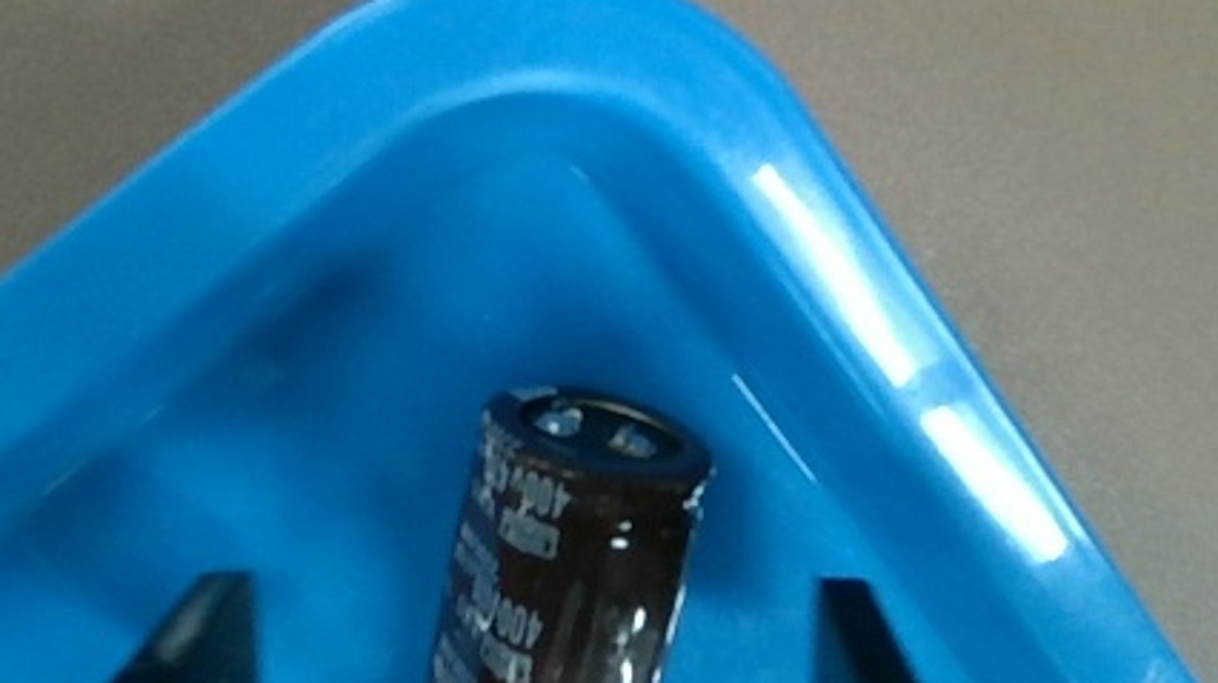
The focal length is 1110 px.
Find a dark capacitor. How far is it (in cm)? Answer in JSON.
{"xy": [558, 650], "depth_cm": 12.8}
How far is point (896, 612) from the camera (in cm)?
16.7
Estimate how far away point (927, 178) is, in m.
0.16
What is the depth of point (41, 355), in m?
0.11
